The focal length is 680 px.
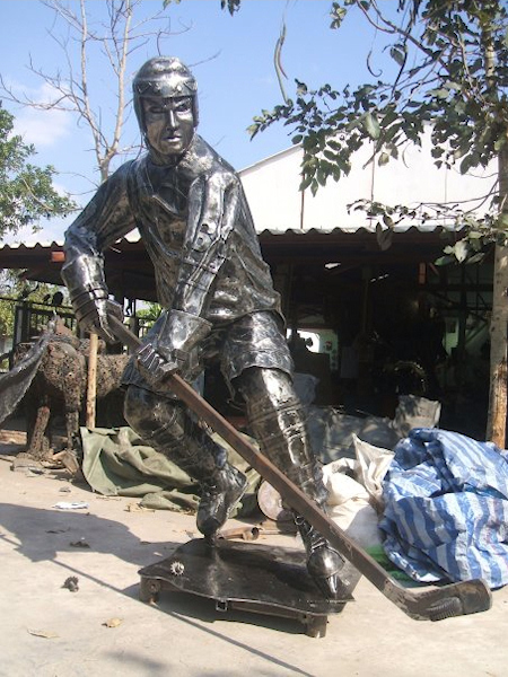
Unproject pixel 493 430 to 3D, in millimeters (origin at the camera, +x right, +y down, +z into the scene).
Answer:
(1656, 635, 4680)

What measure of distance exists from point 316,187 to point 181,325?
200cm

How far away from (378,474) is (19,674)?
9.10ft

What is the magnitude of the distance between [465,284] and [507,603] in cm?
704

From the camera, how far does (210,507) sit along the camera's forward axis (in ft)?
10.1

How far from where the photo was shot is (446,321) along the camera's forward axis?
10234 mm

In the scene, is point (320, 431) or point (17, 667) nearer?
point (17, 667)

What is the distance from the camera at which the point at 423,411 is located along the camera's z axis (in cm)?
601

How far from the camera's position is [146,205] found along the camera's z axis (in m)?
2.95

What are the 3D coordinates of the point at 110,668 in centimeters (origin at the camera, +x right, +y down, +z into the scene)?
(-45, 102, 210)

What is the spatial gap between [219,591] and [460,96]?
3.07 meters

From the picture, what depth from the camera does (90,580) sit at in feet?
9.71

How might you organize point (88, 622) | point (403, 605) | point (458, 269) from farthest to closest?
point (458, 269) > point (88, 622) > point (403, 605)

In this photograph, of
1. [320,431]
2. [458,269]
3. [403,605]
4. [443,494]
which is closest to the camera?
[403,605]

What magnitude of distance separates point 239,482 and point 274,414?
0.58 meters

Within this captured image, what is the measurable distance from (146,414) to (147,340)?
0.38 meters

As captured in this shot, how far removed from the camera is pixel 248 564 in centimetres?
294

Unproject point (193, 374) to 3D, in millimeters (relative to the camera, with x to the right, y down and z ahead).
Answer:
(-266, 157, 2990)

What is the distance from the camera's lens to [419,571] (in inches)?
131

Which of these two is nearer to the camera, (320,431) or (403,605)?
(403,605)

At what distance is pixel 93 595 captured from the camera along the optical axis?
9.07 feet

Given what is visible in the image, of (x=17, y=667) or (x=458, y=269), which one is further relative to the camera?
(x=458, y=269)

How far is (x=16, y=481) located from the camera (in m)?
5.59
